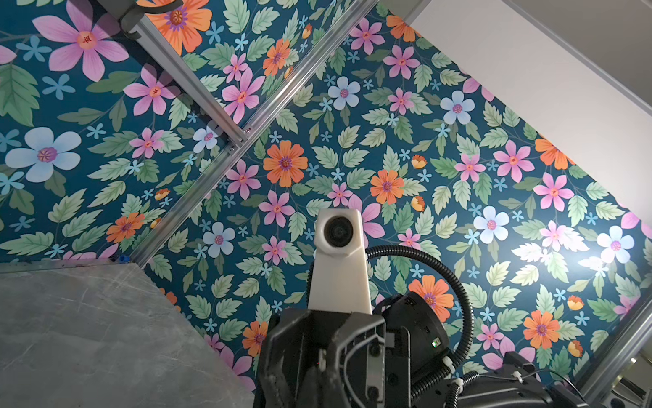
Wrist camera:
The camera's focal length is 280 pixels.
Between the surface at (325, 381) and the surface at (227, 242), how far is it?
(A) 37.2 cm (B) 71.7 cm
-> B
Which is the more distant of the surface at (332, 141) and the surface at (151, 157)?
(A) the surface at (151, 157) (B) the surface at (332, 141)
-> B
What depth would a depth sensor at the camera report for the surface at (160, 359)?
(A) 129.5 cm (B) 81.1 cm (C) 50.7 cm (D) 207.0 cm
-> C
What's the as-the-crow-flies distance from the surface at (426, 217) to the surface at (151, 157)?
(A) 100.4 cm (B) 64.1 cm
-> B
